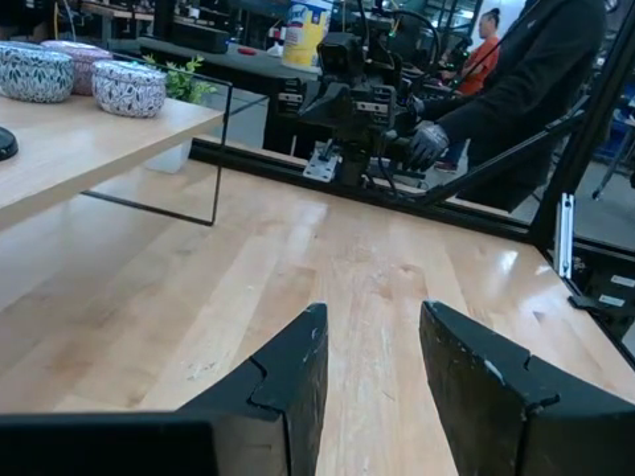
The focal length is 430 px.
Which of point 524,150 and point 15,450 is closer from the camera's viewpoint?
point 15,450

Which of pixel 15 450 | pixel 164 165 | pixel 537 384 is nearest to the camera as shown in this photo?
pixel 15 450

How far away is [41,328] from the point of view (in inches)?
13.40

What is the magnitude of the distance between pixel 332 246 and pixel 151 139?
29.7 cm

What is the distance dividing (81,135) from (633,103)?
5.974 meters

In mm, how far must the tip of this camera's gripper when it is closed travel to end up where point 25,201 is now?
200

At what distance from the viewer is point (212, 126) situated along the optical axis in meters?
0.472

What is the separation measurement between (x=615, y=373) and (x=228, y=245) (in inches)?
18.28

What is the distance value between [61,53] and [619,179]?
6.353 m

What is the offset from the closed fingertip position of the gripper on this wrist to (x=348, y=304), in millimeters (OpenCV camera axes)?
(20, 53, 357)

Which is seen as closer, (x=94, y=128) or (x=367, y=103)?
(x=94, y=128)

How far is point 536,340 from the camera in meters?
0.481

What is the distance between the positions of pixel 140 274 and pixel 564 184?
0.686 meters

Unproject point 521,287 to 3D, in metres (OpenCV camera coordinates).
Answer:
(0.293, 0.071, 0.601)

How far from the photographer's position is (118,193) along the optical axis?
590 millimetres

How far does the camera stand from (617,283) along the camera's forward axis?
2.534 ft

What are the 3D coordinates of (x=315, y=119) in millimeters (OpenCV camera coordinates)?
(-2, -157, 568)

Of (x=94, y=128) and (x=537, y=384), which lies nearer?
(x=537, y=384)

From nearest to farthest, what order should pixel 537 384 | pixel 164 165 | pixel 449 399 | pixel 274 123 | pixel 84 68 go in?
1. pixel 537 384
2. pixel 449 399
3. pixel 84 68
4. pixel 164 165
5. pixel 274 123

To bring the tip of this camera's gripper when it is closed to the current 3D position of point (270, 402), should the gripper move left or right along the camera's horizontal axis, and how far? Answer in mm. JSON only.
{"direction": "left", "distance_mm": 20}

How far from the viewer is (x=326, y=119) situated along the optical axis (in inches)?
22.76

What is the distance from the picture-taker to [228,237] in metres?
0.546

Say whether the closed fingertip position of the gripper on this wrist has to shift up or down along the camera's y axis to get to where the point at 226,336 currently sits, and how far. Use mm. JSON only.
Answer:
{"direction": "down", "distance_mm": 66}

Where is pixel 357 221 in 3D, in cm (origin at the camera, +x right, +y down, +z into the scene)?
(6.5, -2.7, 69.0)

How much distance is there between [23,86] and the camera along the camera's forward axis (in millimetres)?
358

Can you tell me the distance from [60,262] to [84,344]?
4.97 inches

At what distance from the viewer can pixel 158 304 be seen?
0.397 m
